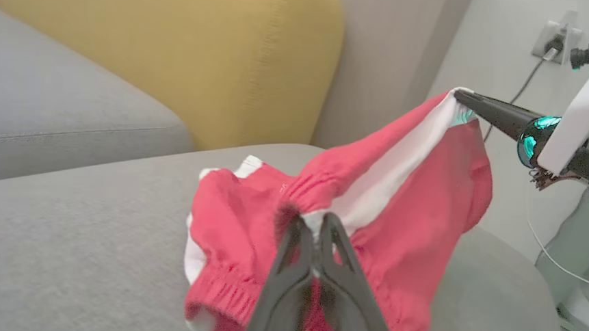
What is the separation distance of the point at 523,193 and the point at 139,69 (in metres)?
0.97

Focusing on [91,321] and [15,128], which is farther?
[15,128]

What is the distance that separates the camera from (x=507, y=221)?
86.9 cm

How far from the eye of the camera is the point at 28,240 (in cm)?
21.2

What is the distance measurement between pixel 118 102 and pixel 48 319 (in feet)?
1.68

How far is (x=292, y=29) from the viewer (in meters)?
0.63

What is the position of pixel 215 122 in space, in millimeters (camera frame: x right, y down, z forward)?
(-151, -81, 664)

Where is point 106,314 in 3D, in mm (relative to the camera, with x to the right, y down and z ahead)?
(-100, 79, 174)

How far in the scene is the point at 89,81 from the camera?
2.084 feet

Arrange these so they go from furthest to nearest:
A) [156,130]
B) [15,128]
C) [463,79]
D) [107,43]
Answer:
1. [463,79]
2. [107,43]
3. [156,130]
4. [15,128]

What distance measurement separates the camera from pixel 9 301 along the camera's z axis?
0.17 meters

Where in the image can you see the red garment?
[397,209]

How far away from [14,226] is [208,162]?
203 mm

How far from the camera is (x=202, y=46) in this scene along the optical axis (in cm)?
64.4

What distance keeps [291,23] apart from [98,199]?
471 mm

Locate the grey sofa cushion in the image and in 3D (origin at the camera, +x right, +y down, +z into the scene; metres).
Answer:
[14,276], at (-0.154, 0.061, 0.182)

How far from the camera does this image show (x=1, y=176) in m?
0.42

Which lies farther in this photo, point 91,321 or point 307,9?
point 307,9

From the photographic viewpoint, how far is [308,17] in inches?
25.79
